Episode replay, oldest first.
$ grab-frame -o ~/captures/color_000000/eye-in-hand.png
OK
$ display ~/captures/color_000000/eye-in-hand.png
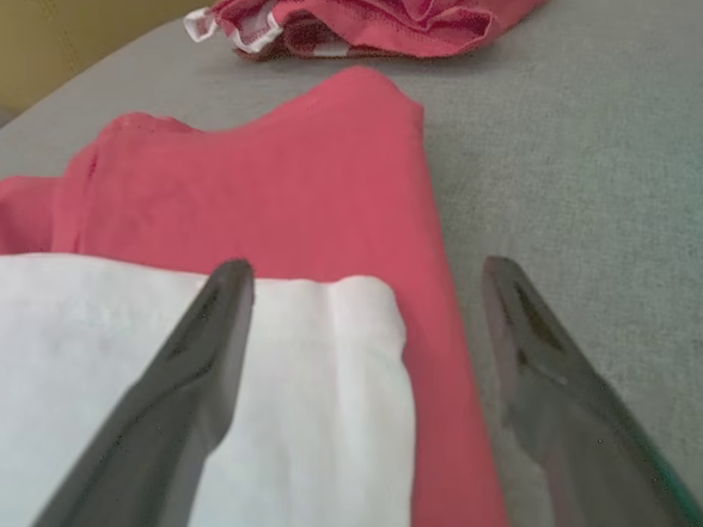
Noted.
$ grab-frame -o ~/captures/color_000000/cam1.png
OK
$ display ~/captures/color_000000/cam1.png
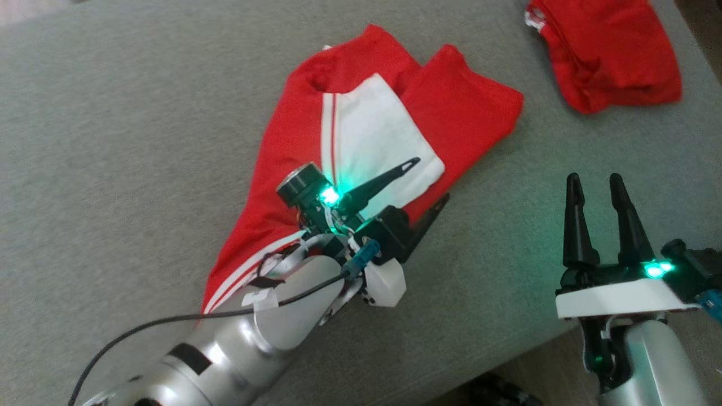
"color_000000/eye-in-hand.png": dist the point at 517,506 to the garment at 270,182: 0.11 meters
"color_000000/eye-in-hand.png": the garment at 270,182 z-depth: 0.17 meters
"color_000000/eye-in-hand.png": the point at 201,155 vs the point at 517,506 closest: the point at 517,506
